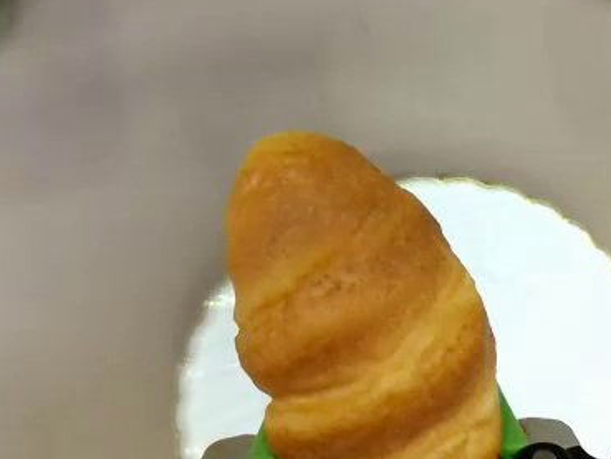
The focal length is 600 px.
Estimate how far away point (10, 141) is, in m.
0.229
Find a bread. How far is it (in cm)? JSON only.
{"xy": [365, 335], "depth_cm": 9.9}
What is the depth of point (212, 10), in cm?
22.5
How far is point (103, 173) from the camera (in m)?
0.236
